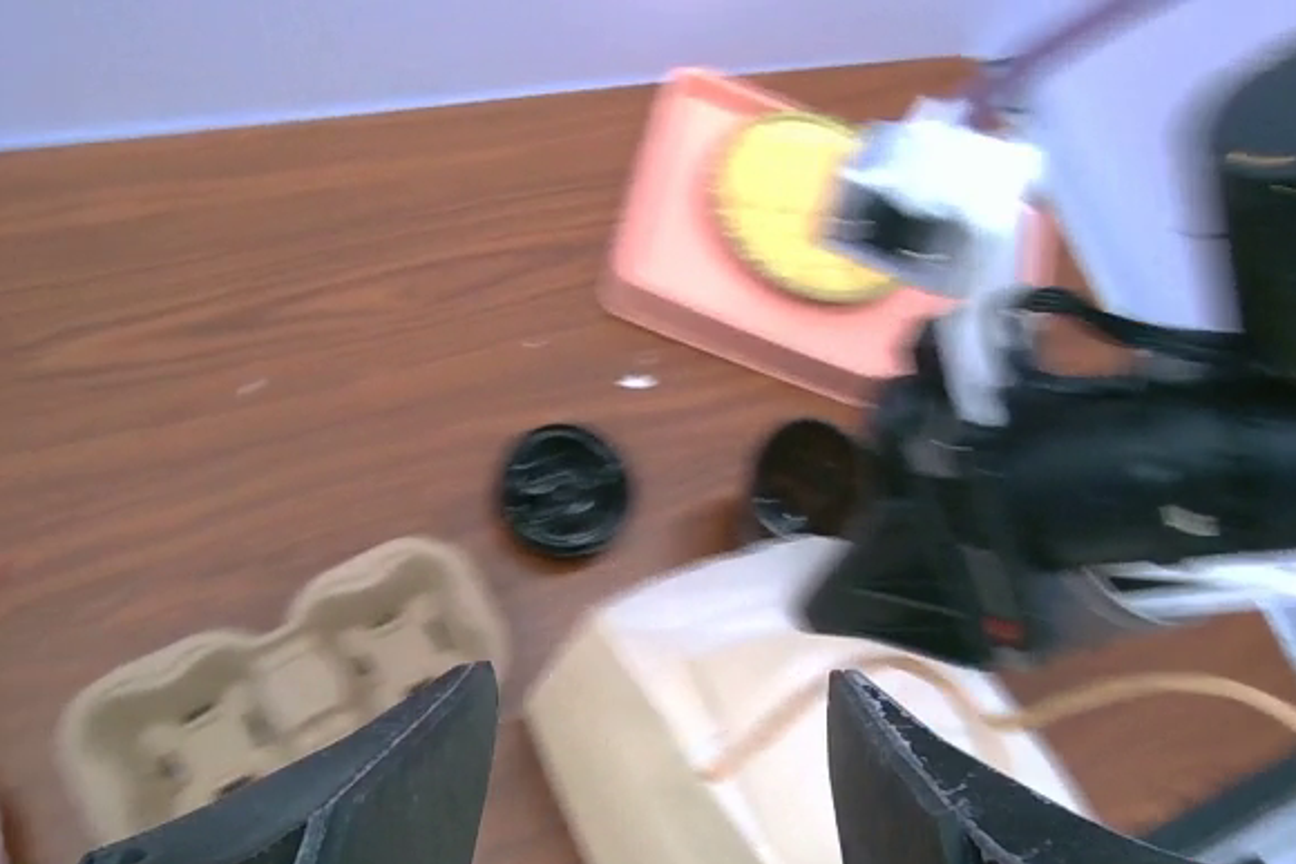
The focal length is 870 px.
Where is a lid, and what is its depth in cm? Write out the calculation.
Location: (566, 492)
Endpoints: (534, 550), (593, 432)
Span in pixels = sqrt((593 - 534)^2 + (550 - 432)^2) = 132 px
Real span ≈ 9.0 cm
Depth = focal length * real span / span in pixels = 870 * 9.0 / 132 = 59.3 cm
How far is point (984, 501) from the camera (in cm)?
23.5
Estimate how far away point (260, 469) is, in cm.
55.3
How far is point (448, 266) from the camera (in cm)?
63.3
